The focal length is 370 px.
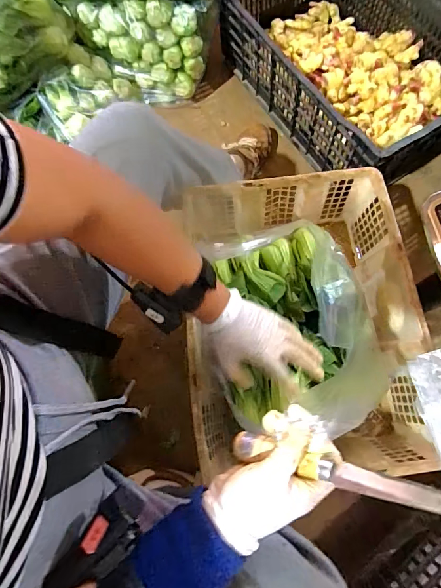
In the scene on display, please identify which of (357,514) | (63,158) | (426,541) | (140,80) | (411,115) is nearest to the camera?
(63,158)

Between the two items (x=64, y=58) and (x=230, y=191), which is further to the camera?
(x=64, y=58)

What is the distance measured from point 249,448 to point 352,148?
61.8 cm

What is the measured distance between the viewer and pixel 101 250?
14.28 inches

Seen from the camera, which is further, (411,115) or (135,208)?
(411,115)

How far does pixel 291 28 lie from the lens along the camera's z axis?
3.058ft

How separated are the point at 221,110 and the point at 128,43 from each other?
10.36 inches

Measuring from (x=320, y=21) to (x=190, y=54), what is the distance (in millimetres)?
405

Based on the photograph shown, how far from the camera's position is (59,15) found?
2.654 ft

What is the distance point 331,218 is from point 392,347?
28.7 centimetres

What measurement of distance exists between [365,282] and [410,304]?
0.127 meters

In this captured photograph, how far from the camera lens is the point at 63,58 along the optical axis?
2.590ft

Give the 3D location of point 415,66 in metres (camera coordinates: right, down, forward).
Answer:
(0.472, -0.551, 0.798)

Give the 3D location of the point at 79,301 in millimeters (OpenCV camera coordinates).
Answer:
(-169, 5, 470)

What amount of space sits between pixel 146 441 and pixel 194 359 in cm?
33.2

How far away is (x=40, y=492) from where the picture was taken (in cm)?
32.6

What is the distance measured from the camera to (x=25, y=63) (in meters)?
0.733

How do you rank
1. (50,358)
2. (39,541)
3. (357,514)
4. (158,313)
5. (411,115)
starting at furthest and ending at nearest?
1. (411,115)
2. (357,514)
3. (158,313)
4. (50,358)
5. (39,541)

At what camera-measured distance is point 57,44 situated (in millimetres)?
770

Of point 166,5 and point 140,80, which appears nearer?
point 166,5

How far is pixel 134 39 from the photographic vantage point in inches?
31.82

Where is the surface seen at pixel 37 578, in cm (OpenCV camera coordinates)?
(-14.3, 22.3, 33.3)

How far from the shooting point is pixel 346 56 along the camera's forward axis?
83.2 centimetres
